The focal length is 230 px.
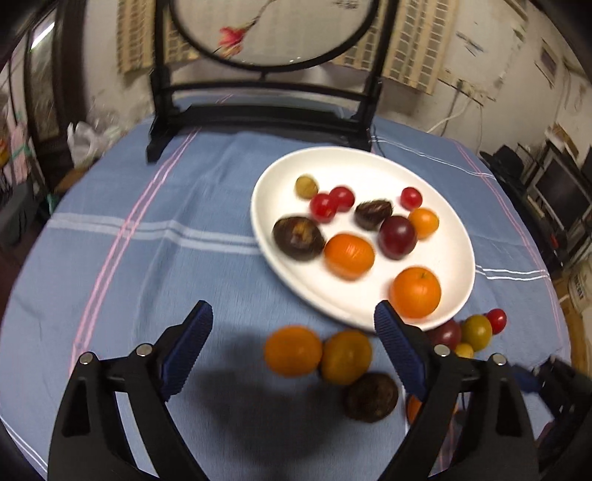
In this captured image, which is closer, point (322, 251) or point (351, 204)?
point (322, 251)

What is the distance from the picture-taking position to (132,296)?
0.16 meters

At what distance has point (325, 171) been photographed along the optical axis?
288mm

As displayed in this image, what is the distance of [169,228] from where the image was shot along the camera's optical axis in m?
0.21

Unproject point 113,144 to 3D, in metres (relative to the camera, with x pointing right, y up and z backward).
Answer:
(-0.848, 0.468, -0.746)

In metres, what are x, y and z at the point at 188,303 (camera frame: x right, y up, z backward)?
(-0.086, -0.050, -0.169)

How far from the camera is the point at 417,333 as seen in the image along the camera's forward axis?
0.257 feet

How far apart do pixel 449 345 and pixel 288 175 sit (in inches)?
9.60

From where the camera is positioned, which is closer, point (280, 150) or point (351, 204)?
point (351, 204)

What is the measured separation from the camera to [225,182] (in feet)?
0.88

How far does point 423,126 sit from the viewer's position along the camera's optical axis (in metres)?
0.90

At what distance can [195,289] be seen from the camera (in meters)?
0.18

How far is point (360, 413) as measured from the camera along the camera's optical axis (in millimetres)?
120

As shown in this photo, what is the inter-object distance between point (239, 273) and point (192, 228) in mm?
74

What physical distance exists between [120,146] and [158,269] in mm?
312

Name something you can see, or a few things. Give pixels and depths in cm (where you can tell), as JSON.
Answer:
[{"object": "black-framed round screen", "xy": [283, 32]}, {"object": "yellow-orange fruit", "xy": [346, 355], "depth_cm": 13.4}, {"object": "brown fruit", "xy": [372, 396], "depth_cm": 12.5}, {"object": "white plate", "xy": [458, 237], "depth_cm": 22.8}]

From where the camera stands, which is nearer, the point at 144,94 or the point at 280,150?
the point at 280,150

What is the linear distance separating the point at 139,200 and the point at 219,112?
19.3 centimetres
